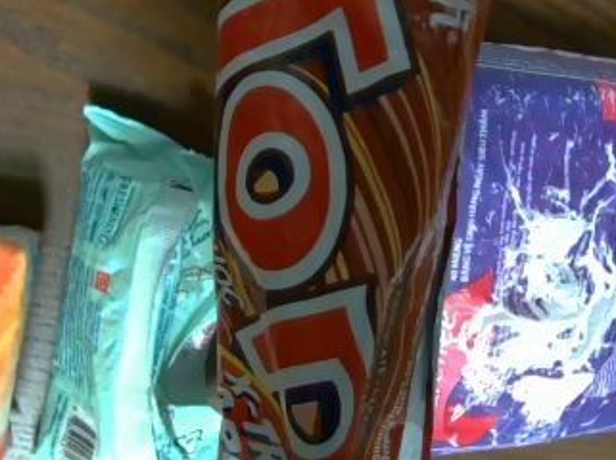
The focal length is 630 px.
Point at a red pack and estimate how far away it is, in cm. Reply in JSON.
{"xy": [354, 6], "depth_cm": 8.3}
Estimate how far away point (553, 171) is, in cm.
18.1
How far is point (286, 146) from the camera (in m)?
0.08
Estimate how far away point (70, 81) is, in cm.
18.8
